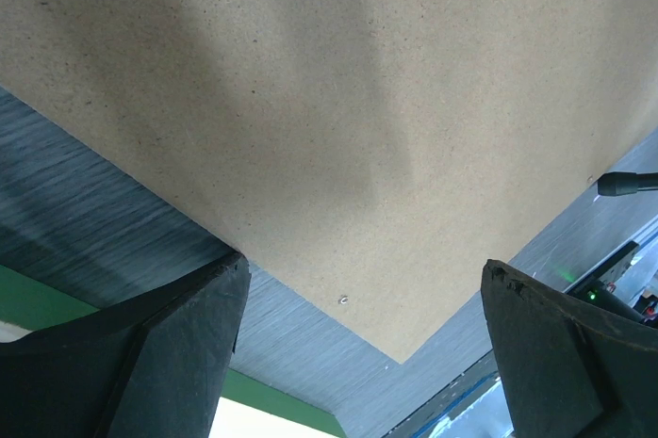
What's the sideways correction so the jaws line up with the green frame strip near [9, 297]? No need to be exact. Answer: It comes to 9 cm to the left.
